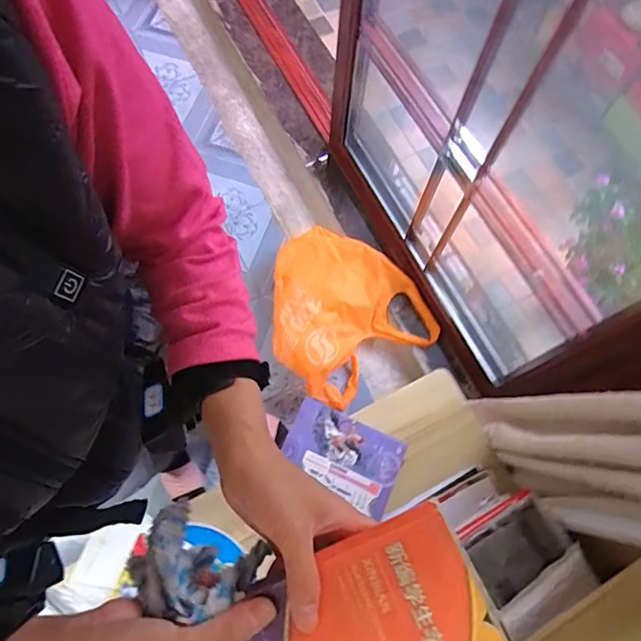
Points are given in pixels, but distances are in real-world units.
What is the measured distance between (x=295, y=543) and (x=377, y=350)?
116.0 centimetres

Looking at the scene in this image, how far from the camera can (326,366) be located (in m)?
1.323

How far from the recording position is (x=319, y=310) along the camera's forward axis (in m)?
1.372

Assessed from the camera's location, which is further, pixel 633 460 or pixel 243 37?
pixel 243 37

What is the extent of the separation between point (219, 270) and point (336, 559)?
0.229 metres

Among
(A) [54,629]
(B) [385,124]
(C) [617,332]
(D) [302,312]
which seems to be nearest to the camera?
(A) [54,629]

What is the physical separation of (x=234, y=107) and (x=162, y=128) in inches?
65.28

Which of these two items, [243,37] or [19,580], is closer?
[19,580]

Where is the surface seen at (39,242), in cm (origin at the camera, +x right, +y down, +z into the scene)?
(-13.2, -3.7, 23.0)

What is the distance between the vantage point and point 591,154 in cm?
170.0

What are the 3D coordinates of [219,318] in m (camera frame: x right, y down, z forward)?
(-0.078, -0.002, 0.378)

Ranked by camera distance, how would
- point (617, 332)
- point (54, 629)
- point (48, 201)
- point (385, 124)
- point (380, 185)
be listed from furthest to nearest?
1. point (385, 124)
2. point (380, 185)
3. point (617, 332)
4. point (54, 629)
5. point (48, 201)

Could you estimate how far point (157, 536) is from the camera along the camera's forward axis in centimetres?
34.6

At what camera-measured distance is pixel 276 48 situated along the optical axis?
5.799 feet

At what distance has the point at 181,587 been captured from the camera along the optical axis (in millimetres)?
325

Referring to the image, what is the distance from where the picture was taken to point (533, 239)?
3.169 ft

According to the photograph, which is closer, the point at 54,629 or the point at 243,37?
the point at 54,629

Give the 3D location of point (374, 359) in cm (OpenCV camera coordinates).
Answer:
(16.1, 11.3, 145.3)

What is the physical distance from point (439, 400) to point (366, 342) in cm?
49.4

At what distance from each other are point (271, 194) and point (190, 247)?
1363 millimetres

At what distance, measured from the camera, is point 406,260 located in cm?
146.0

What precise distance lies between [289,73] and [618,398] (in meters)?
1.575

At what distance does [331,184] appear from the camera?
1632mm
